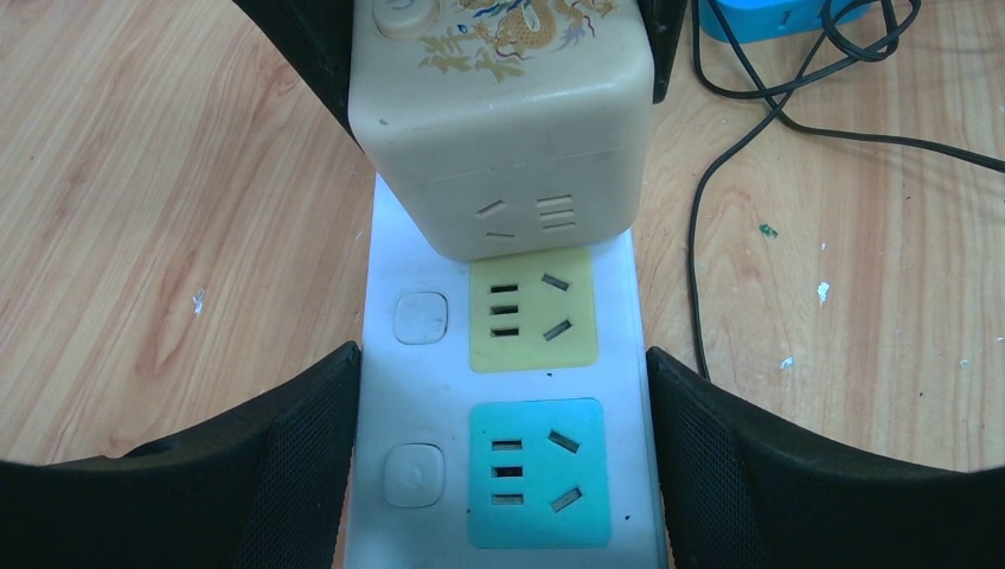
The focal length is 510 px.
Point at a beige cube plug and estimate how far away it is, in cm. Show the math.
Location: (500, 88)
Opposite edges: (353, 130), (646, 130)
Size in pixels = 646 - 353 = 293 px
Real size ≈ 5.5 cm
Depth = focal length × real size / size in pixels = 510 × 5.5 / 293 = 9.6 cm
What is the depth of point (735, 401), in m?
0.102
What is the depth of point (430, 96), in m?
0.090
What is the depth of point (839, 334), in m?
0.153
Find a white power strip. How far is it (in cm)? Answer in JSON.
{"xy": [552, 512], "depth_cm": 11.7}
